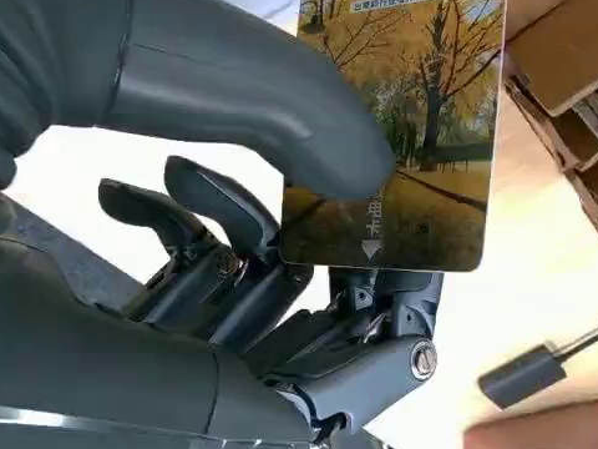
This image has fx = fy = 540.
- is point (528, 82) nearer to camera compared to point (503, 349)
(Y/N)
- Y
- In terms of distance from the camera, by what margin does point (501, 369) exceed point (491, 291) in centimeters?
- 7.3 cm
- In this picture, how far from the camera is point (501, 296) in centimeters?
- 38.9 cm
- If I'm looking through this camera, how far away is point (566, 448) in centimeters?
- 50.7 cm
